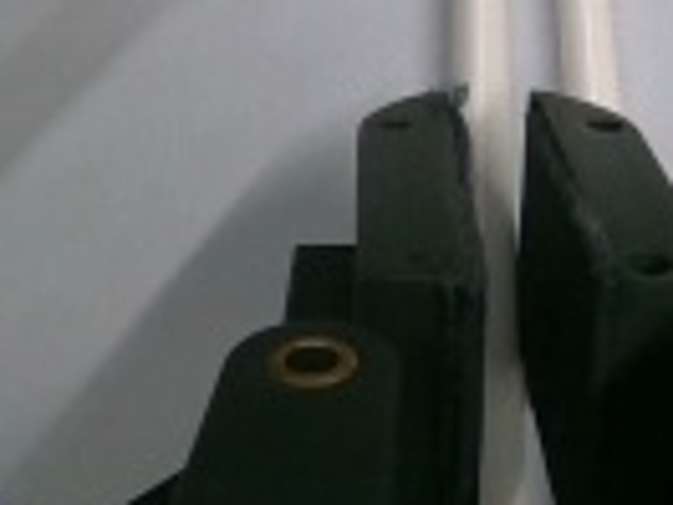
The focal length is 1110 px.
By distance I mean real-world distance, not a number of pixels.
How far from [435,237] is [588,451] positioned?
1.8 centimetres

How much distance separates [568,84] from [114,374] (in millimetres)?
52

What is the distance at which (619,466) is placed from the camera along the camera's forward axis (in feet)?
0.247

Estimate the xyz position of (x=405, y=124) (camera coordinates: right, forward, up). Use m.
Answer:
(0.006, 0.093, 0.011)

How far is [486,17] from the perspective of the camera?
0.370ft

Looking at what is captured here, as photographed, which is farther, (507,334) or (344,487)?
(507,334)

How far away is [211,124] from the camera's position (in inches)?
4.58

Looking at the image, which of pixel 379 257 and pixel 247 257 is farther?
pixel 247 257

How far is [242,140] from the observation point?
11.6 centimetres

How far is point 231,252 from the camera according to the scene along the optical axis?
0.369 feet

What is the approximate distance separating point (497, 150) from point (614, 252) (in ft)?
0.096

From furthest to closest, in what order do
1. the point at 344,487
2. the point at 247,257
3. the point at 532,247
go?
1. the point at 247,257
2. the point at 532,247
3. the point at 344,487

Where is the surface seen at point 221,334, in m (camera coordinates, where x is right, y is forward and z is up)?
(-0.011, 0.110, -0.008)

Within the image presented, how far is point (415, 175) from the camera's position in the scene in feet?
0.279

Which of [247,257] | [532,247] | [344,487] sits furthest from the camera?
[247,257]

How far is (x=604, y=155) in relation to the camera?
8.6 centimetres

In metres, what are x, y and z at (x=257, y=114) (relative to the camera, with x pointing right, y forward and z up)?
(-0.008, 0.117, 0.015)

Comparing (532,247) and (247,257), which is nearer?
(532,247)

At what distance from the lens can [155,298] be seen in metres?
0.111

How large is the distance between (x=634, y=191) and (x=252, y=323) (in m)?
0.044

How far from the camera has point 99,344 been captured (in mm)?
109

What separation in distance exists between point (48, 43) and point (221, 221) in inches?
1.09
